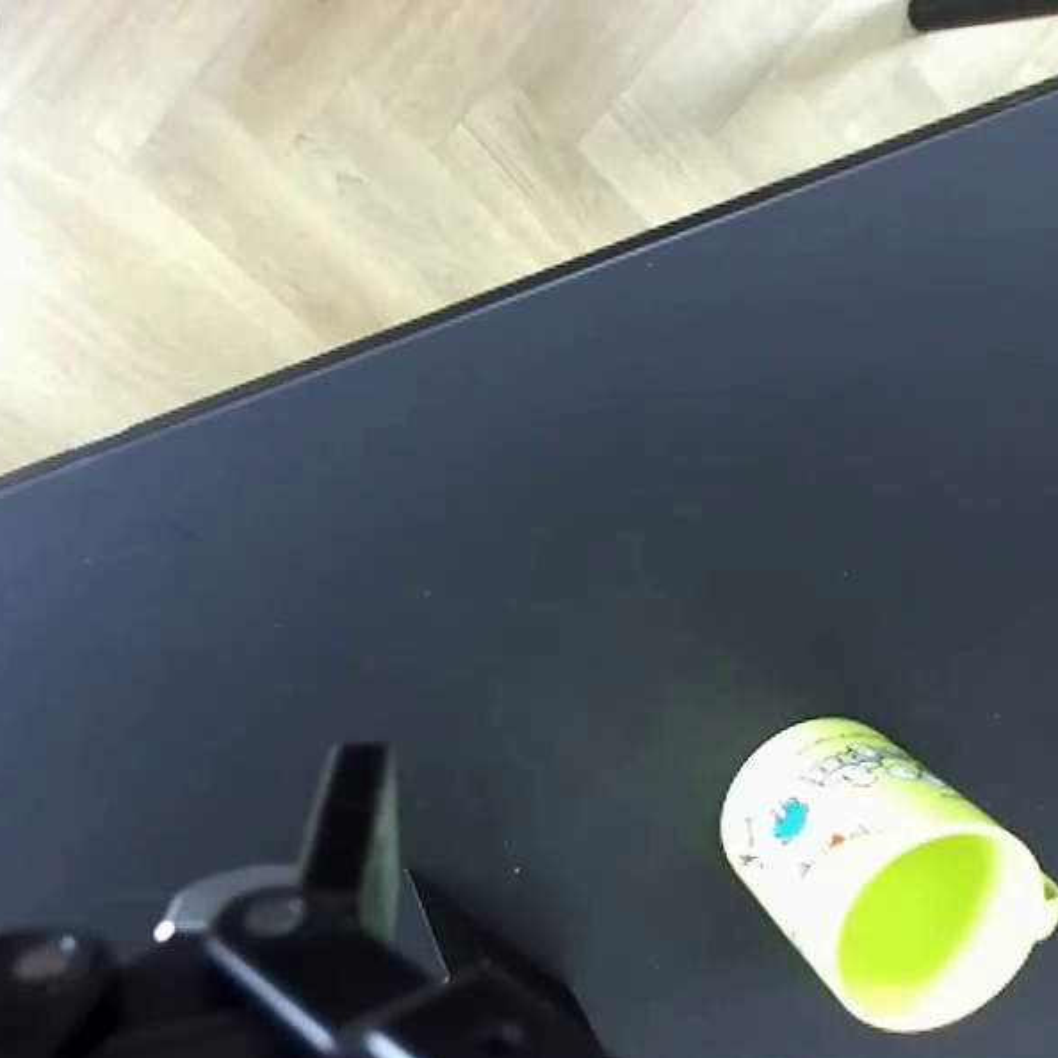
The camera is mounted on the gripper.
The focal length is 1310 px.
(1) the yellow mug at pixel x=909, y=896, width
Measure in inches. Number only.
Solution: 3.3
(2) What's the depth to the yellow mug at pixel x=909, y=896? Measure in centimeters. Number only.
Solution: 51.0
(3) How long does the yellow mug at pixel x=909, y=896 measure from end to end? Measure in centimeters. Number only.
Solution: 12.8
